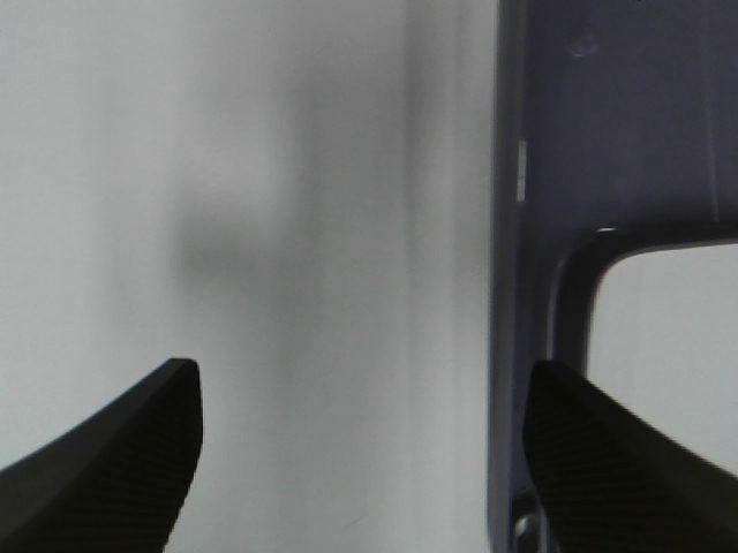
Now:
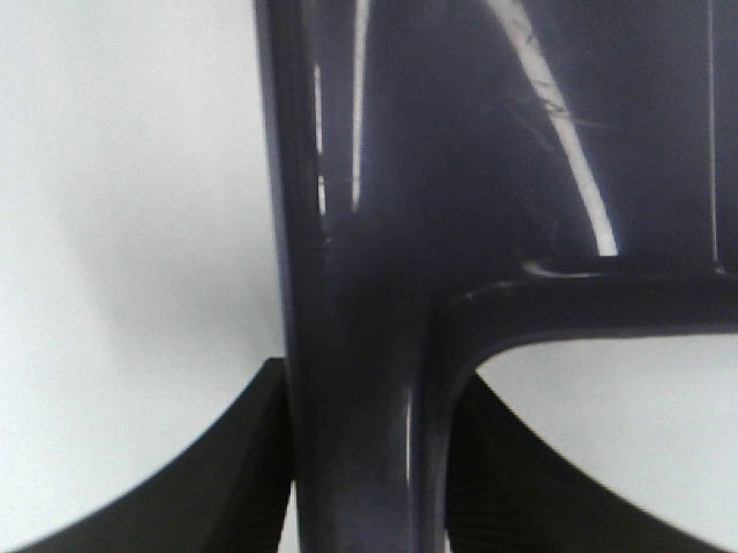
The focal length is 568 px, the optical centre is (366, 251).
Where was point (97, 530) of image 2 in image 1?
on the gripper
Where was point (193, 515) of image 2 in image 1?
on the gripper
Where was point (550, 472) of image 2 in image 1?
on the gripper
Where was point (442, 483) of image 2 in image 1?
on the gripper
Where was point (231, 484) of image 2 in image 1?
on the gripper
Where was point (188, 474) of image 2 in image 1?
on the gripper
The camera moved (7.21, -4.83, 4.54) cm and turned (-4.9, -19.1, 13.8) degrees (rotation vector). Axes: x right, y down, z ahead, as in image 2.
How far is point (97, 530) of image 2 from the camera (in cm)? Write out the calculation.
Match in image 1: it moves with the camera, so can't triangulate
Estimated depth: about 6.2 cm
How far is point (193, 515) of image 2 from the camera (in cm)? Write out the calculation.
Match in image 1: it moves with the camera, so can't triangulate
Estimated depth: about 6.6 cm
